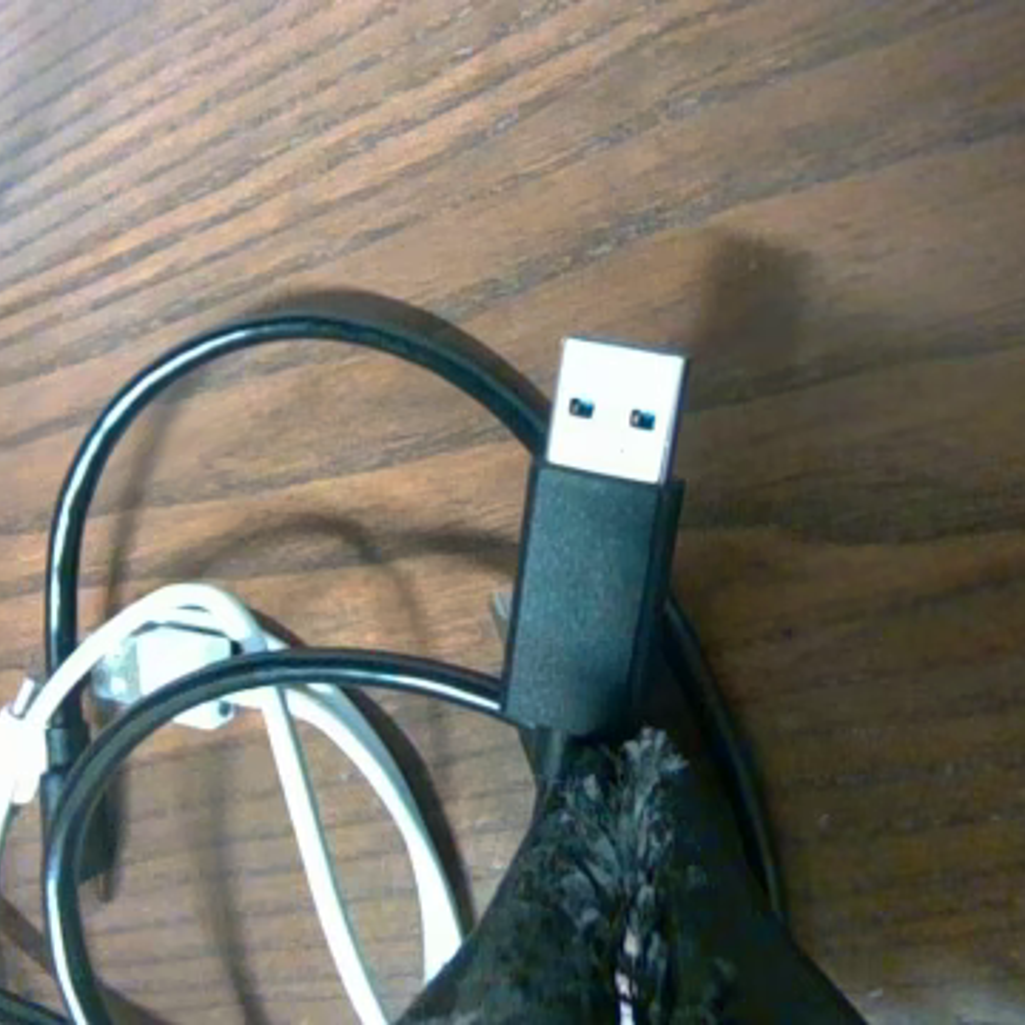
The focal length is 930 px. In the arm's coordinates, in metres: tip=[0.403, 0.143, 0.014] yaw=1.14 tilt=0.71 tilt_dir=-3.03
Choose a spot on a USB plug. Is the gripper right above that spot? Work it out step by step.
USB plug: at (599, 522)
Going straight down, the gripper lands at: (670, 816)
Error right in the picture ≈ 0.005 m, ignoring height (the point only appears left of the landing spot because of the viewpoint)
Error up in the picture ≈ 0.031 m
Picture right, in the arm's axes = (cos(yaw), sin(yaw)) = (cos(1.14), sin(1.14)) = (0.418, 0.909)
Picture up, in the arm's axes = (-sin(yaw), cos(yaw)) = (-0.909, 0.418)
Move = error right × picture right + error up × picture up = 0.005 × (0.418, 0.909) + 0.031 × (-0.909, 0.418) = (-0.026, 0.018) m
Target = tip + move = (0.403, 0.143) + (-0.026, 0.018) = (0.377, 0.161) m
Distance to move = √((-0.026)² + 0.018²) = 0.032 m
Lined up (within 0.02 m)? 0.032 ≥ 0.02, so no
